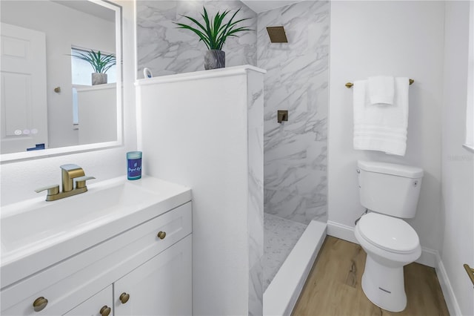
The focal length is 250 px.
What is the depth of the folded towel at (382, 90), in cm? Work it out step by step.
Endpoints: (380, 75), (380, 104)
Physical size ≈ 23.4 cm
Size in the image = 104 - 75 = 29 px
Depth = focal length * physical size / size in the image = 250 * 23.4 / 29 = 201.7 cm
